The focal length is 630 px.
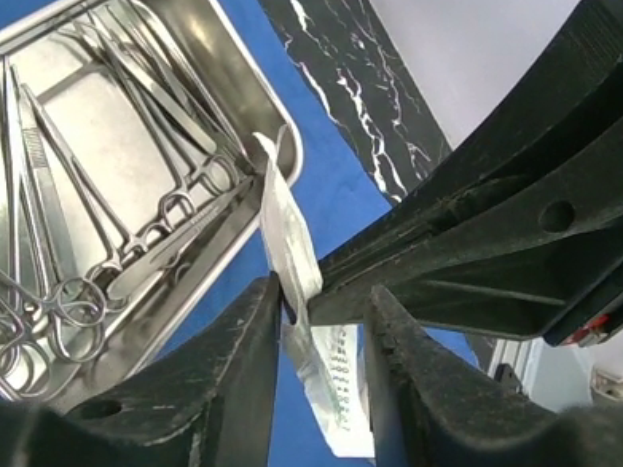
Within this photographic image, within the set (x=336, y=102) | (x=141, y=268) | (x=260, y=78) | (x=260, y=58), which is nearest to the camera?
(x=141, y=268)

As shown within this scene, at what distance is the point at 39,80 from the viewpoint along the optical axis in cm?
33.0

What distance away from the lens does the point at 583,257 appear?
0.180 metres

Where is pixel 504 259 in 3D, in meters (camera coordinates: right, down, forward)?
(0.058, 0.008, 0.188)

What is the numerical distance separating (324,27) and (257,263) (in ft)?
0.777

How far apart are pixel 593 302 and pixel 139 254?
0.249 meters

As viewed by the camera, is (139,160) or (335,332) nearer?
(335,332)

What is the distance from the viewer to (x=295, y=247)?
17.7 centimetres

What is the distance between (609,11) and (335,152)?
1.160ft

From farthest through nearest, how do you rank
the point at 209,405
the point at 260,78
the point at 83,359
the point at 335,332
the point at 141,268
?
1. the point at 260,78
2. the point at 141,268
3. the point at 83,359
4. the point at 335,332
5. the point at 209,405

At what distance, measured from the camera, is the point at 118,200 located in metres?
0.354

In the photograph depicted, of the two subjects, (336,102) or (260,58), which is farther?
(336,102)

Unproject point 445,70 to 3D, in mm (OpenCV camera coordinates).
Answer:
(148, -179, 680)

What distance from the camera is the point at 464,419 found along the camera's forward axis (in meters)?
0.070

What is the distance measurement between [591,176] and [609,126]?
0.022m

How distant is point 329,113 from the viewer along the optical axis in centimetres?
52.2

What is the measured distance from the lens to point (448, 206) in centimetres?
17.9

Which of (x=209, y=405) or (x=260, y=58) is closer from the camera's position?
(x=209, y=405)

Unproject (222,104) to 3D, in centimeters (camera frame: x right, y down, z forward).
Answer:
(-6.0, -8.7, 41.9)

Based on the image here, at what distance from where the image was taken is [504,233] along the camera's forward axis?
0.168 metres

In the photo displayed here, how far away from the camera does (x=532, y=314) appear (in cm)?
20.5

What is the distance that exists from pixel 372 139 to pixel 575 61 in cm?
40.8

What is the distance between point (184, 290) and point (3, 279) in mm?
90
